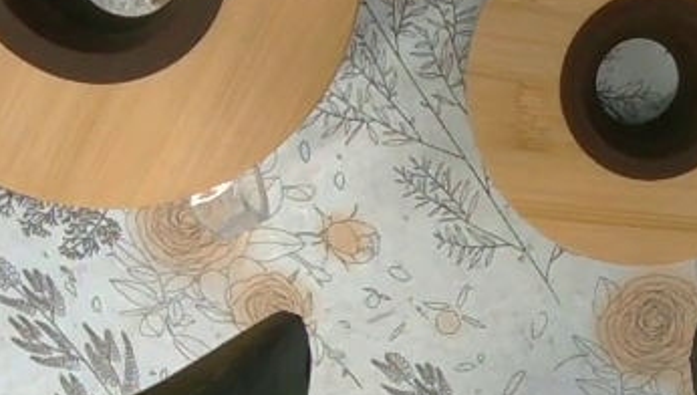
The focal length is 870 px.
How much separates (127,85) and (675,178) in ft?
0.555

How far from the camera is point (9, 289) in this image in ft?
1.088

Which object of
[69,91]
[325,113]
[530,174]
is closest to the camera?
[69,91]

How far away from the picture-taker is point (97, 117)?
0.217m

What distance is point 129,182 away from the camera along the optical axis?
219 mm

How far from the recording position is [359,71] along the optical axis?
0.304 m

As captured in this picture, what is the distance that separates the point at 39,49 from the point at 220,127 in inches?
1.72

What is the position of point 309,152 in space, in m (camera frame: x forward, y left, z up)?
(0.311, 0.012, 0.016)

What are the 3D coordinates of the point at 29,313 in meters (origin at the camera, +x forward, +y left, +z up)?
(0.333, 0.111, -0.042)

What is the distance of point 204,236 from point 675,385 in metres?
0.183

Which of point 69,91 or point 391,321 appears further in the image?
point 391,321

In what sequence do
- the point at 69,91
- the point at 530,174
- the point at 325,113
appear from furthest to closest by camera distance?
1. the point at 325,113
2. the point at 530,174
3. the point at 69,91

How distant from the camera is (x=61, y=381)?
337 millimetres

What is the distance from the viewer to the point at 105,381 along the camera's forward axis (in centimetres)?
33.6

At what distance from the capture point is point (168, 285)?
1.069 feet

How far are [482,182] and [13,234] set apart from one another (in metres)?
0.165

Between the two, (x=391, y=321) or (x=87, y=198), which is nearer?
(x=87, y=198)

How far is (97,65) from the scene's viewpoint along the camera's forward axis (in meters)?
0.214

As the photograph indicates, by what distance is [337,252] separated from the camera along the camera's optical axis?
0.317 meters

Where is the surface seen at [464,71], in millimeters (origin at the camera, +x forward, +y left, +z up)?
(299, -40, 43)

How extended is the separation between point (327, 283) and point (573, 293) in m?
0.090

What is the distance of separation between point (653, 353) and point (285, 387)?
219mm

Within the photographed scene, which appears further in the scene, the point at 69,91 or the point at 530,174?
the point at 530,174
